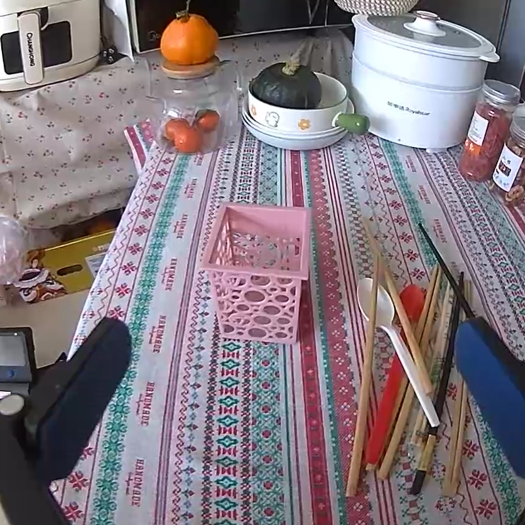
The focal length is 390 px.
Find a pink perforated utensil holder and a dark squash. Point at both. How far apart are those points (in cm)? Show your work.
Pink perforated utensil holder: at (247, 294), depth ≈ 29.1 cm
Dark squash: at (289, 85), depth ≈ 52.3 cm
Difference in the image plane ≈ 24.4 cm
Depth difference = 52.3 − 29.1 = 23.2 cm
Straight-line distance = √(difference in the image plane² + depth difference²) = √(24.4² + 23.2²) = 33.7 cm
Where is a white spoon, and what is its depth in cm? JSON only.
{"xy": [383, 314], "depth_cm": 35.3}
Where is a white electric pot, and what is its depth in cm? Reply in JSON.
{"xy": [418, 70], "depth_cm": 49.1}
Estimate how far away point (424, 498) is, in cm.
21.8
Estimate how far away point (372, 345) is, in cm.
32.2
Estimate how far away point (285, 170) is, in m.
0.530
